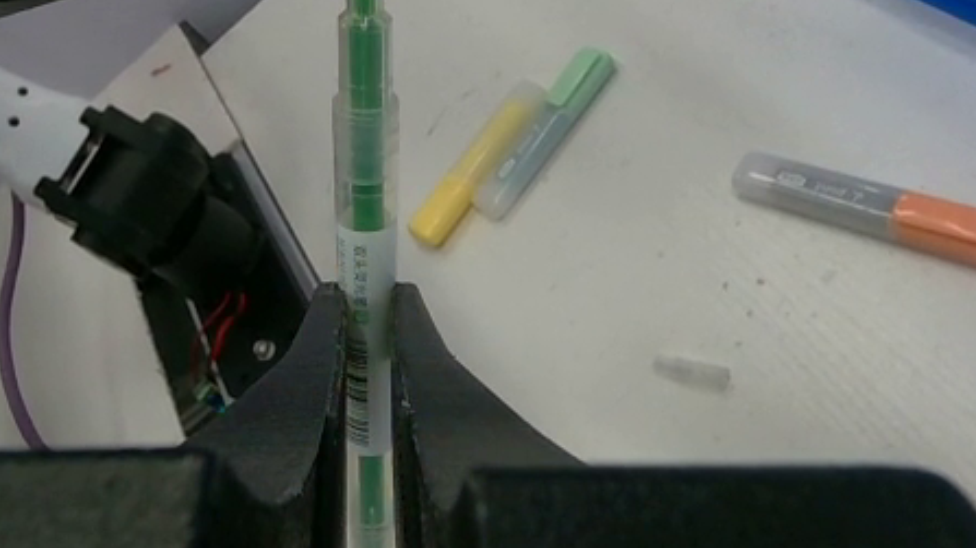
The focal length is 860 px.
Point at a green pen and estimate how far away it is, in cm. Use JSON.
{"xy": [590, 68], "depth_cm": 49.7}
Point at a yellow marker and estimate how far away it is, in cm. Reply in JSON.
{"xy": [448, 201], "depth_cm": 50.2}
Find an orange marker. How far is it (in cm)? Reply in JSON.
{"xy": [968, 234], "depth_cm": 34.5}
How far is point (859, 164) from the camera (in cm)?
40.1
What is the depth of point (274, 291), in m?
0.54
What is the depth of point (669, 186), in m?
0.45
